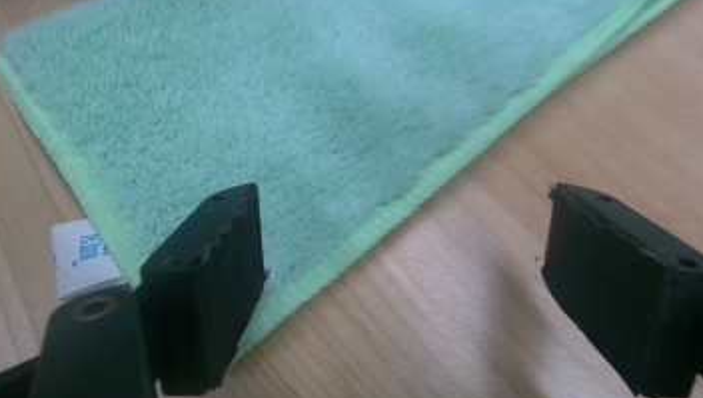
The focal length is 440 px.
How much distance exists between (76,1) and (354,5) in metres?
0.113

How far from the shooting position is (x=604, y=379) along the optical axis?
10.4 centimetres

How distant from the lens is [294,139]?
0.135 metres

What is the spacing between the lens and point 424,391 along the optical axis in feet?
0.347

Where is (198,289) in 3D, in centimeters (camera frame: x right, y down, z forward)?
(-2.2, 1.3, 6.5)

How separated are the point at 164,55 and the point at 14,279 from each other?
0.084m

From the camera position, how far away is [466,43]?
0.482 ft

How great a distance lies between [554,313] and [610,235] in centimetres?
4.7

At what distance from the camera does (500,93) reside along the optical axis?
5.40 inches

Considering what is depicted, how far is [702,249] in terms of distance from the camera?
0.383 ft

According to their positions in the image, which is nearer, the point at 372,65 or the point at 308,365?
the point at 308,365

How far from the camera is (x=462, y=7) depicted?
0.502 ft

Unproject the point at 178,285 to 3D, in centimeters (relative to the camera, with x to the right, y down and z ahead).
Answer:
(-2.5, 1.2, 6.4)

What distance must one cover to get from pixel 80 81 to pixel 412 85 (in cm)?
11.6

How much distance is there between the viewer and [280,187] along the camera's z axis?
130 mm

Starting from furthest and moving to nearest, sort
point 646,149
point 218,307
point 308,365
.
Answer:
point 646,149
point 308,365
point 218,307

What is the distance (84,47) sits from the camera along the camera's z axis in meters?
0.161

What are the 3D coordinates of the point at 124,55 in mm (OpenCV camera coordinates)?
(-82, -52, 157)

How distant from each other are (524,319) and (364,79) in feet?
0.289

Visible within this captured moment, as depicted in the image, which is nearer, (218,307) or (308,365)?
(218,307)

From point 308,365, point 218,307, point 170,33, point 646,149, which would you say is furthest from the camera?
point 170,33

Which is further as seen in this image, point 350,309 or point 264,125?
point 264,125

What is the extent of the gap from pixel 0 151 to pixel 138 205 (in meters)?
0.054
